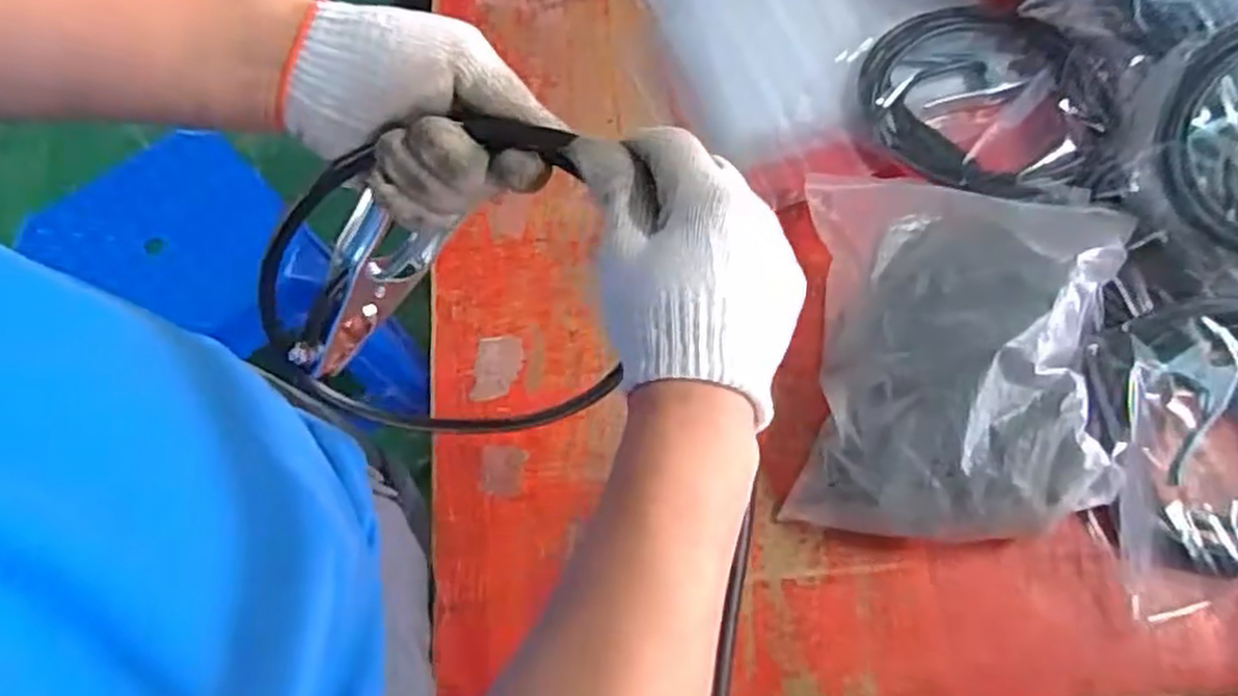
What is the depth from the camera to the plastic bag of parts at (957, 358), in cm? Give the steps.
Edge pixels: (941, 186), (941, 541)
Actual size across the line of sight: about 30.2 cm
Size in the image = 541 - 186 = 355 px
Focal length: about 810 px
Depth = focal length * actual size / size in the image = 810 * 30.2 / 355 = 68.9 cm
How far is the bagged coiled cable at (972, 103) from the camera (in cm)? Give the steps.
Edge pixels: (854, 103), (1115, 103)
Actual size across the line of sight: about 25.6 cm
Size in the image = 1115 - 854 = 261 px
Depth = focal length * actual size / size in the image = 810 * 25.6 / 261 = 79.4 cm
